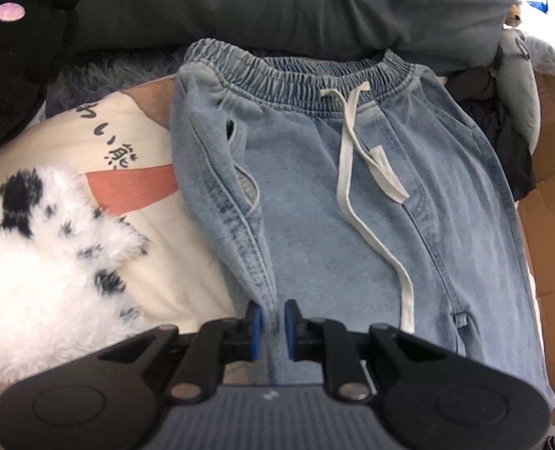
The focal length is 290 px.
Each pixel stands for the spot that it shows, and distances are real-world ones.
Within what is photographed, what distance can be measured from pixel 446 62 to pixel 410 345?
0.491 m

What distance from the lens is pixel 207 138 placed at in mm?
159

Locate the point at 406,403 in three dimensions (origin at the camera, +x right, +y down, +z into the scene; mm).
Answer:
(28, 39, 49)

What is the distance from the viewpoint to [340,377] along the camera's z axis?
2.47 inches

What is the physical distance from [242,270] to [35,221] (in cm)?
11.5

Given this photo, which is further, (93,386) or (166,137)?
(166,137)

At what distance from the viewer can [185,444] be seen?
0.131 ft

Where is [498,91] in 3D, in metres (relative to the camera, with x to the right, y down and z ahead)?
(0.437, -0.269, 0.393)

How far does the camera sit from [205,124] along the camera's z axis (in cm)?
16.1

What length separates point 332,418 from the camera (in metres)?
0.048

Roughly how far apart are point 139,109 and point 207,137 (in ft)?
0.294

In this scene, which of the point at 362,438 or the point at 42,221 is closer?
the point at 362,438

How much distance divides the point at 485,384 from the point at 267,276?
0.113m

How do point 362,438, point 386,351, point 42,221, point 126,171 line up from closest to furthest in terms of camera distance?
1. point 362,438
2. point 386,351
3. point 42,221
4. point 126,171

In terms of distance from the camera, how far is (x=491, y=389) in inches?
1.80

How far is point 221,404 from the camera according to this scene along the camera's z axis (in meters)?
0.053

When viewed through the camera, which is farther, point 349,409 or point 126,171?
point 126,171

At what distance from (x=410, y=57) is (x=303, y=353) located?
0.434m

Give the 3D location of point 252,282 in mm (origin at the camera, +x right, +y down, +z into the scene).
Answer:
(-13, 29, 143)

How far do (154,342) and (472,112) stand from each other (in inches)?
21.85

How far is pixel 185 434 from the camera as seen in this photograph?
43 mm

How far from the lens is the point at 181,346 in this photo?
0.277 feet

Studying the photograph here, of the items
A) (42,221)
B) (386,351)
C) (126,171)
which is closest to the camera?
(386,351)
